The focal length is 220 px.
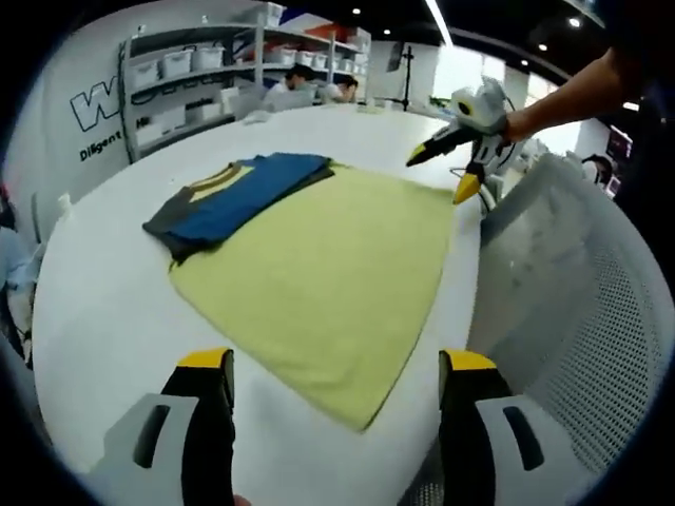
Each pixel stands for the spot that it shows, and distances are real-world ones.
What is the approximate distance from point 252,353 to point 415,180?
0.384 m

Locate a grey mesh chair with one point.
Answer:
(570, 295)

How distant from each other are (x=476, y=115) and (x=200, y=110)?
2485 millimetres

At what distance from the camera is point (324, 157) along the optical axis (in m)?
0.410

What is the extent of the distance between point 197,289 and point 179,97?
2827 millimetres

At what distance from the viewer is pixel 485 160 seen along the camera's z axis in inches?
9.55

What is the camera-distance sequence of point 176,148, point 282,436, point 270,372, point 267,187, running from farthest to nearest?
point 176,148, point 267,187, point 270,372, point 282,436

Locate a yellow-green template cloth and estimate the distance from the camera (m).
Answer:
[316, 274], 0.209 m

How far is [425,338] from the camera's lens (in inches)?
6.42

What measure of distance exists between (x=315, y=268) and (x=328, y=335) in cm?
7.3

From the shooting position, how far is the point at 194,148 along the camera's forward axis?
599mm

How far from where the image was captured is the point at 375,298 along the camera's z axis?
19.2 cm

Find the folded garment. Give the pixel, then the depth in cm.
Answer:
[237, 195], 30.7 cm

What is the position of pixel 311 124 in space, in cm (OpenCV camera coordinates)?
(-12.0, -50.7, 78.5)

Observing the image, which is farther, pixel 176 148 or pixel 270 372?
pixel 176 148

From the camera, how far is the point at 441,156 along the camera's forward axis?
555 mm

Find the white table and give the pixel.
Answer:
(105, 306)

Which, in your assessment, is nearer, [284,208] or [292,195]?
[284,208]

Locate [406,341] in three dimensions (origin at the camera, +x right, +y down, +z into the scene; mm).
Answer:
(51, 70, 161)

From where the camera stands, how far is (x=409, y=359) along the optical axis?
14.9cm

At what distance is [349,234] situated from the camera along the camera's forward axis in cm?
25.6
